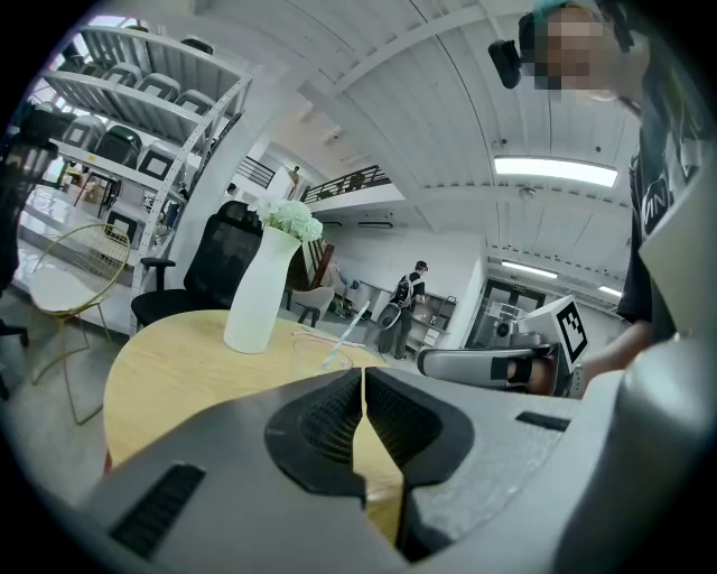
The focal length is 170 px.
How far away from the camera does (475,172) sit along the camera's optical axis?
1.729 metres

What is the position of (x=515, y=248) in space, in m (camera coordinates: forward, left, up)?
(2.805, -3.337, 0.829)

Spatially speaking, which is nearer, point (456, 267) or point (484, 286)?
point (456, 267)

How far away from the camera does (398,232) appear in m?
4.230

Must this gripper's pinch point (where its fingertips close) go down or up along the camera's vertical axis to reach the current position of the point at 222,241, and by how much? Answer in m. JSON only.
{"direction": "up", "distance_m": 0.351}

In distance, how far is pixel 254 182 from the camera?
4.771 meters

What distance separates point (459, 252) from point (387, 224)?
1764 millimetres

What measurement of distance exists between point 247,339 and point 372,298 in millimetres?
3796

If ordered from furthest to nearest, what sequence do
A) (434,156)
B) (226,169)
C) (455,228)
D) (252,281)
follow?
(455,228) → (434,156) → (226,169) → (252,281)

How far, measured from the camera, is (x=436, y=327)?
298.2 cm

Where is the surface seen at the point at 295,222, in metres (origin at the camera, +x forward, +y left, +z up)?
(0.271, 0.111, 0.112)

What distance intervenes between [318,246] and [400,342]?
326.4cm

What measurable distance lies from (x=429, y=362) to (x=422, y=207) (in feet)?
11.289

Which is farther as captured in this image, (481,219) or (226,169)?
(481,219)

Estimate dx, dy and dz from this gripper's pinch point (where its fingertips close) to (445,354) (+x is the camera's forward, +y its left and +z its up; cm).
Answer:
(2.4, -6.8, -0.6)

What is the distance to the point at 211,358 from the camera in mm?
207

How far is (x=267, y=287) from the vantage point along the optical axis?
0.933 feet

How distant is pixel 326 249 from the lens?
3696mm

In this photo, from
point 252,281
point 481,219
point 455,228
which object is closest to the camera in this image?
point 252,281

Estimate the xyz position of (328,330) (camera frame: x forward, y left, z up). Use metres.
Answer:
(2.444, 0.454, -0.641)

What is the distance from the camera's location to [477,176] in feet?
5.829

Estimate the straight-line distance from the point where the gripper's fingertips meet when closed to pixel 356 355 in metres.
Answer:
0.424

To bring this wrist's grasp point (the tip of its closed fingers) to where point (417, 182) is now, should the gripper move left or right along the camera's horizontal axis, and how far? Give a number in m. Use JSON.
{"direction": "right", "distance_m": 0.954}

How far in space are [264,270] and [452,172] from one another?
2735 mm

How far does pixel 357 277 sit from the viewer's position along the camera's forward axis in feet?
15.288

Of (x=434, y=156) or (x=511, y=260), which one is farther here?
(x=511, y=260)

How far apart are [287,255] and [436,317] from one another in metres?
3.350
